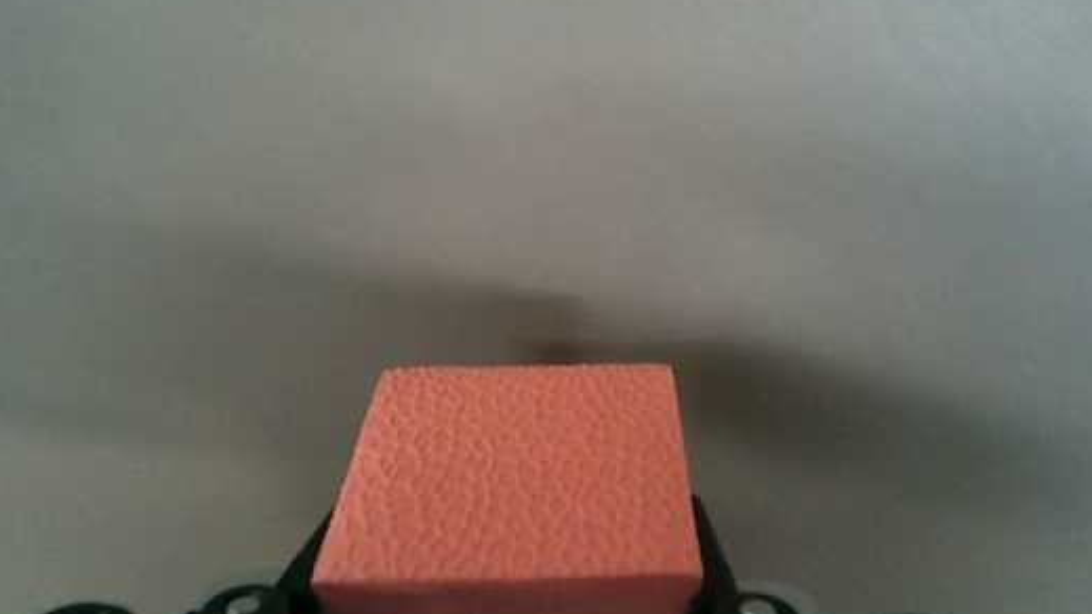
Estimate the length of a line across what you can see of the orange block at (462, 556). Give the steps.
Actual size ≈ 5.5 cm
Endpoints: (320, 556), (697, 556)
Size in pixels = 697 - 320 = 377 px
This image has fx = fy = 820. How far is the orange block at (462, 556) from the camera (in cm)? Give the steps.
Distance = focal length × actual size / size in pixels = 820 × 5.5 / 377 = 12.0 cm
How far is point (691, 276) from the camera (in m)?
0.207
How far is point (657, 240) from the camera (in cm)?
20.4
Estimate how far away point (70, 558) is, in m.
0.238
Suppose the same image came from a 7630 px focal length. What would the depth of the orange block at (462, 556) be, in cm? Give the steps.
Distance = focal length × actual size / size in pixels = 7630 × 5.5 / 377 = 111.3 cm
